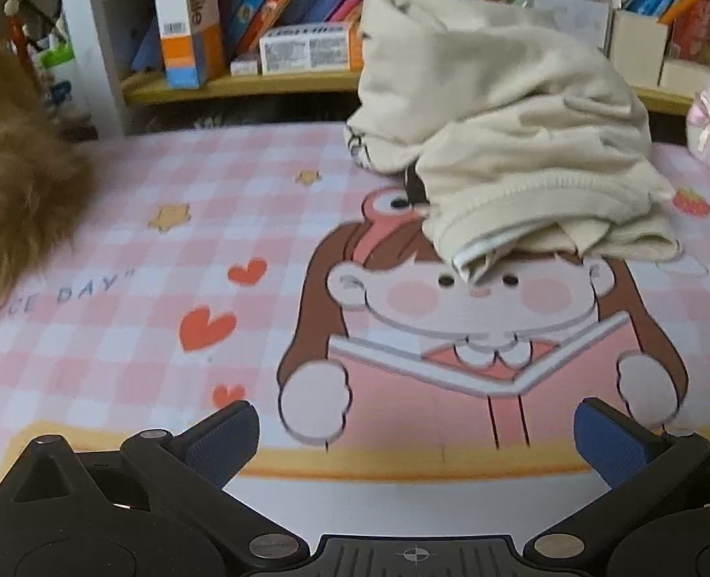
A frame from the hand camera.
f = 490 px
In this image, the depth of the spot at pixel (503, 318) is roughly 24.5 cm.
Of the pair the spot at pixel (447, 386) and the spot at pixel (111, 139), the one farther out is the spot at pixel (111, 139).
The spot at pixel (519, 443) has a depth from the camera of 19.3 cm.
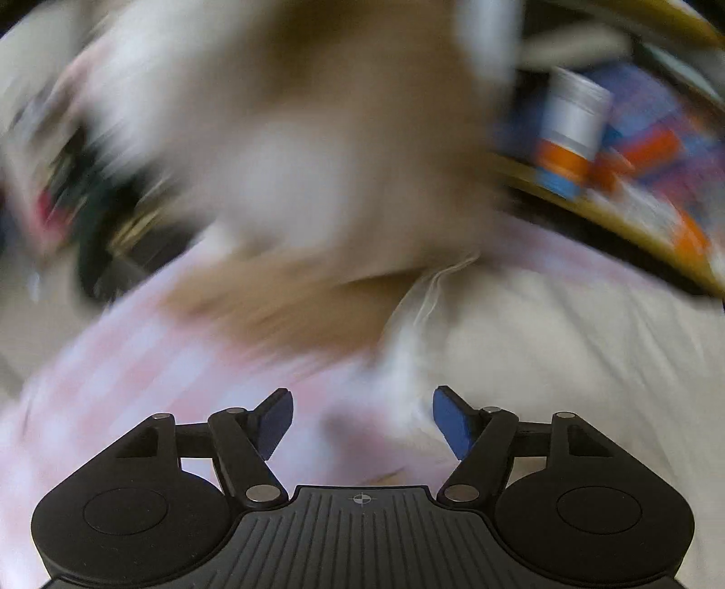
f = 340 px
In this image, the depth of the spot at pixel (263, 31) is roughly 11.2 cm.
Of the pair the spot at pixel (277, 313) and the spot at pixel (306, 191), the one farther out is the spot at pixel (277, 313).
The spot at pixel (512, 399) has a depth from the camera of 18.7 cm.
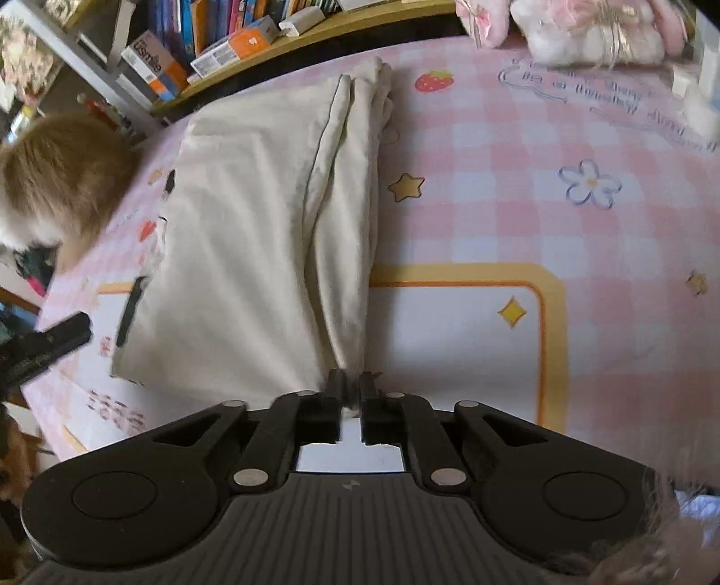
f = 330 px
In this image, the depth of the spot at pixel (233, 353) is roughly 19.6 cm.
Of the pair the spot at pixel (449, 145) and the spot at pixel (563, 422), the one farther out is the spot at pixel (449, 145).
The spot at pixel (429, 328) has a depth from the camera of 17.4 cm.
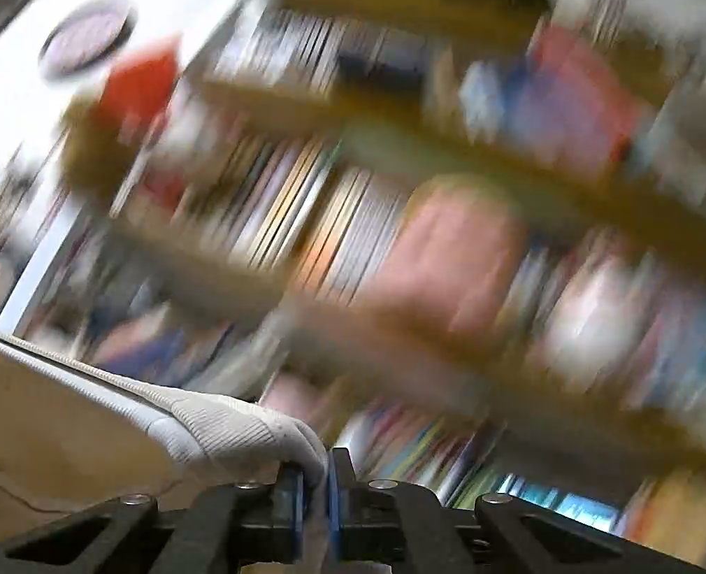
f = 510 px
In this image, the depth of the spot at pixel (481, 533) is roughly 8.1 cm.
Of the pair the spot at pixel (241, 63) and the spot at pixel (75, 530), the one farther out is the spot at pixel (241, 63).
The spot at pixel (37, 171) has a depth from the camera of 80.4 cm.
